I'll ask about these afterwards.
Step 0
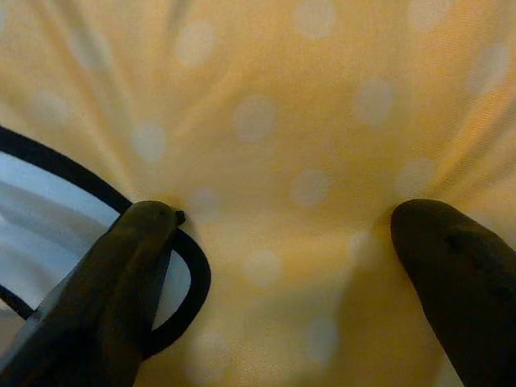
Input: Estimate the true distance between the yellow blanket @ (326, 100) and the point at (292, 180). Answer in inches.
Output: 1 in
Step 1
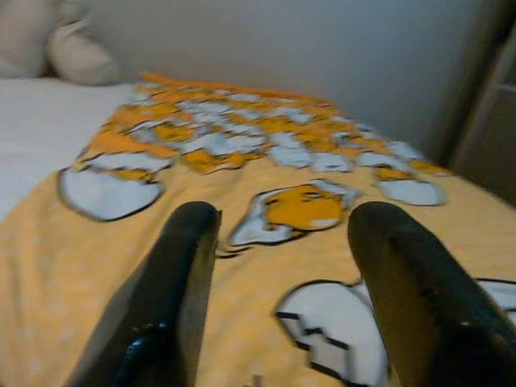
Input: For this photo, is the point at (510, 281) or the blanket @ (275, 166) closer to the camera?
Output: the point at (510, 281)
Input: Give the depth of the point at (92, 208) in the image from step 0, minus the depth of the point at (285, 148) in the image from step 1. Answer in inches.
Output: -26 in
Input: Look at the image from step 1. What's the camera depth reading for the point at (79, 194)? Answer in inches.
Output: 17 in
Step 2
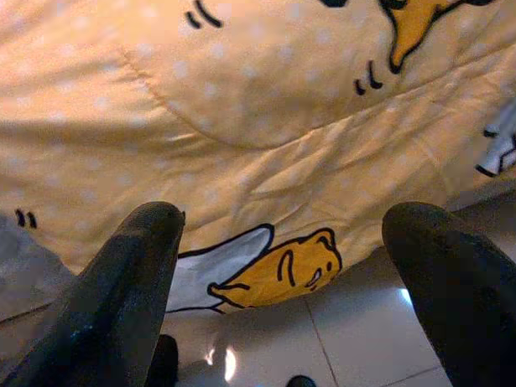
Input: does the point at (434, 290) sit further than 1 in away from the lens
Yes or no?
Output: yes
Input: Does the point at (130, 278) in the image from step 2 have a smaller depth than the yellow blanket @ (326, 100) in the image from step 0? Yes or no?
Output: yes
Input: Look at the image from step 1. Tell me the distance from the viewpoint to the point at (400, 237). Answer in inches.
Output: 3 in
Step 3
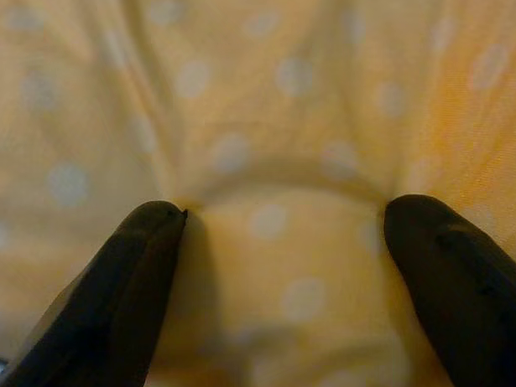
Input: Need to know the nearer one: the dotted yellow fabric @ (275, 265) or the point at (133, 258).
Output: the point at (133, 258)
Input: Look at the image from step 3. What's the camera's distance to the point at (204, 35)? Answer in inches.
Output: 4 in
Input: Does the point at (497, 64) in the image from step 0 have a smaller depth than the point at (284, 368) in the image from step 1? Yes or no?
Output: yes
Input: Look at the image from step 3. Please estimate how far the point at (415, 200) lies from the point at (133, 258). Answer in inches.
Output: 3 in
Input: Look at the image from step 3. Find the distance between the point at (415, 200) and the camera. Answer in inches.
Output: 3 in
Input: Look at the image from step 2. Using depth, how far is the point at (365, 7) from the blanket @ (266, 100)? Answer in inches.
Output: 4 in
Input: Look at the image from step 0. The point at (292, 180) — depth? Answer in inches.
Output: 4 in
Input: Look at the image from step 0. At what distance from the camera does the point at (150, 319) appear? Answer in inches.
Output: 3 in
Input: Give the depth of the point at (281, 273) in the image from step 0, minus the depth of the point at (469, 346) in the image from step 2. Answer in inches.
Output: 1 in
